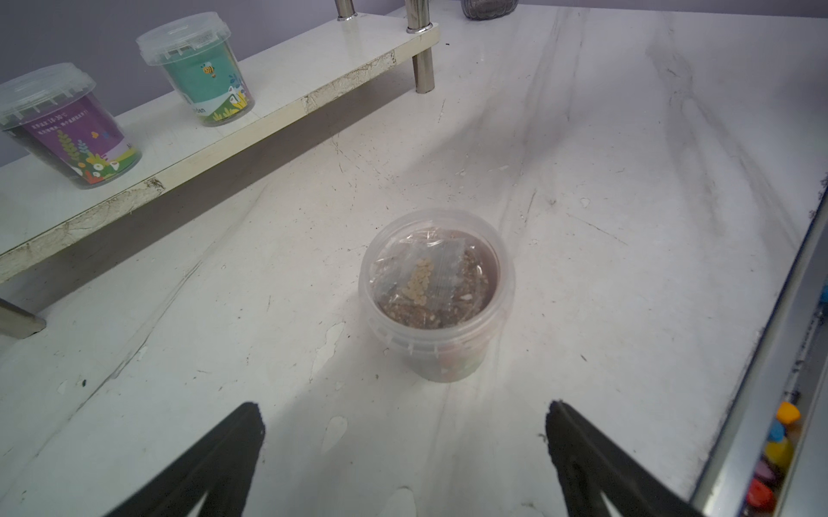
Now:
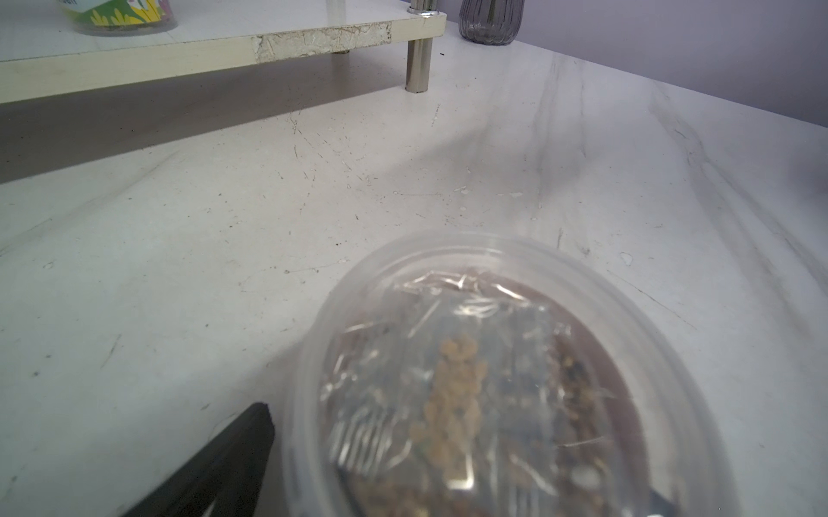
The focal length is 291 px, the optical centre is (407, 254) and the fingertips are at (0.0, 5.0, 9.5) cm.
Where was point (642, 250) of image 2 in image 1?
[600, 193]
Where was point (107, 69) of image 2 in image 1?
[228, 147]
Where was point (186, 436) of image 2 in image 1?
[314, 335]
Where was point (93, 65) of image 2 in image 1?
[221, 147]
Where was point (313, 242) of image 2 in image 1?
[361, 229]
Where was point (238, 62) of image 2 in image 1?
[295, 117]
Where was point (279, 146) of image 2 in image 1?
[329, 166]
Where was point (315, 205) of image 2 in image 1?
[359, 204]
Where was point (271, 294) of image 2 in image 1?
[342, 264]
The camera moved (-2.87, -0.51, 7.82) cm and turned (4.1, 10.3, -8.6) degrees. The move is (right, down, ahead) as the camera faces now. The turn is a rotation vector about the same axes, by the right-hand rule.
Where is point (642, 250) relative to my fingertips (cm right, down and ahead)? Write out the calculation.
Match in image 1: (600, 193)
Lens distortion: small
Without the rotation = (600, 193) rotated by (-4.1, -10.3, 8.6) degrees = (535, 242)
Disparity in x = 535 - 642 = -107 px
Pixels from centre = 535 - 407 = 128 px
Depth = (focal length * move right - pixels from centre * move ahead) / disparity = (291 * (-2.87) - 128 * 7.82) / (-107) = (-835.17 - 1000.96) / (-107) = -1836.13 / (-107) = 17.2 cm
Right of the camera = (x - centre x) * depth / focal length = (642 - 407) * 17.2 / 291 = 13.9 cm
Down from the camera = (y - centre y) * depth / focal length = (250 - 254) * 17.2 / 291 = -0.2 cm
From the fingertips = (right, down, depth) - fingertips = (13.9, -0.2, 17.2) - (0.0, 5.0, 9.5) = (13.9, -5.2, 7.7) cm
Between the fingers? no
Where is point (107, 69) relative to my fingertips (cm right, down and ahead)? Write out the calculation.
Match in image 1: (228, 147)
Lens distortion: small
Without the rotation = (228, 147) rotated by (-4.1, -10.3, 8.6) degrees = (173, 125)
Disparity in x = 173 - 107 = 66 px
Pixels from centre = 173 - 407 = -234 px
Depth = (focal length * move right - pixels from centre * move ahead) / disparity = (291 * (-2.87) - (-234) * 7.82) / 66 = (-835.17 - (-1829.88)) / 66 = 994.71 / 66 = 15.1 cm
Right of the camera ≈ -15.6 cm
Down from the camera ≈ -9.0 cm
From the fingertips = (right, down, depth) - fingertips = (-15.6, -9.0, 15.1) - (0.0, 5.0, 9.5) = (-15.6, -14.0, 5.6) cm
Between the fingers? no
